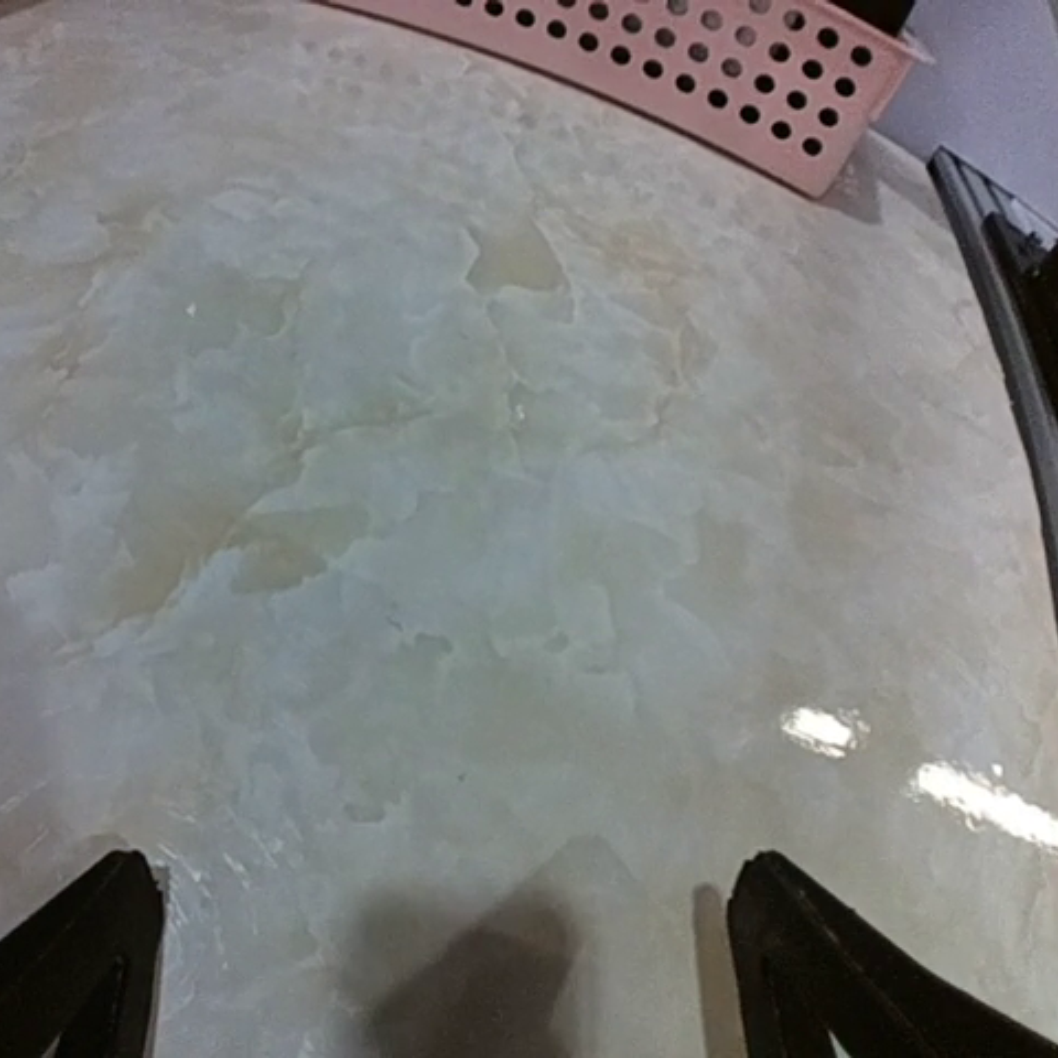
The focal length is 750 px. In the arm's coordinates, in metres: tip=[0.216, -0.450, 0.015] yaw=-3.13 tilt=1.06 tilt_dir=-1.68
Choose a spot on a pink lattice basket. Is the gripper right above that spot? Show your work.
Pink lattice basket: pixel (779, 82)
Spot straight below the gripper: (424, 915)
Error right in the picture: about 0.128 m
Error up in the picture: about 0.275 m
Picture right, in the arm's axes = (cos(yaw), sin(yaw)) = (cos(-3.13), sin(-3.13)) = (-1.000, -0.012)
Picture up, in the arm's axes = (-sin(yaw), cos(yaw)) = (0.012, -1.000)
Move = error right * picture right + error up * picture up = 0.128 * (-1.000, -0.012) + 0.275 * (0.012, -1.000) = (-0.125, -0.277) m
Target = tip + move = (0.216, -0.450) + (-0.125, -0.277) = (0.091, -0.727) m
Distance to move = sqrt((-0.125)^2 + (-0.277)^2) = 0.304 m
Lined up (within 0.02 m)? 0.304 >= 0.02, so no
